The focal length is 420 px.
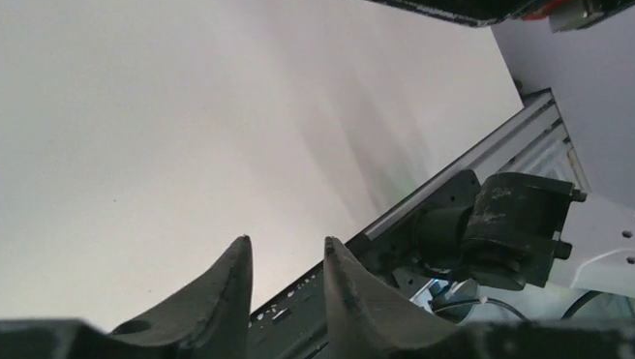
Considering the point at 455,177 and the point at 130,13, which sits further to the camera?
the point at 455,177

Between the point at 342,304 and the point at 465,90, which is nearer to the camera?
the point at 342,304

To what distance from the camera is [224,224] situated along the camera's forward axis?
13.47 inches

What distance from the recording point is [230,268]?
109 mm

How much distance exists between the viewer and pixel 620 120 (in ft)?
1.81

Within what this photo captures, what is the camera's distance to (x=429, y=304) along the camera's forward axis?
1.450 feet

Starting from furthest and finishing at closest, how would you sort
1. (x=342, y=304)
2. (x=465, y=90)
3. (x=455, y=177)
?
(x=465, y=90) → (x=455, y=177) → (x=342, y=304)

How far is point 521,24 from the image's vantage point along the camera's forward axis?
58.0 centimetres

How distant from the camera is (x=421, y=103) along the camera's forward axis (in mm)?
474

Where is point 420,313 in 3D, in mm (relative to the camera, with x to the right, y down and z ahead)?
(20, 26, 82)

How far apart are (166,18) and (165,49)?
27mm

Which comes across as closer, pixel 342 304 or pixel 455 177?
pixel 342 304

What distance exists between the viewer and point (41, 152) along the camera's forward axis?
281 mm

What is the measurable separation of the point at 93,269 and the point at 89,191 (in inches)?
2.25

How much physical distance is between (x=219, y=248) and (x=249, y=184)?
6.0 centimetres

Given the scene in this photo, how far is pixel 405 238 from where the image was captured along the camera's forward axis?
425 mm

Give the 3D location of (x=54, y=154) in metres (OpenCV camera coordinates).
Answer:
(-0.188, -0.018, 0.285)

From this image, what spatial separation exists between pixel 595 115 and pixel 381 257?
380 millimetres

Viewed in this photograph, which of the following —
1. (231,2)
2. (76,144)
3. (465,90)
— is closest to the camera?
(76,144)

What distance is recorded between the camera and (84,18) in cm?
30.7

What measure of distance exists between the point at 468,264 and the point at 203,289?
300 mm

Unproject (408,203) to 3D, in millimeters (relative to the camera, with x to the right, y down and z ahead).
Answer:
(94, 26, 439)

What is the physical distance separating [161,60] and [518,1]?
11.76 inches
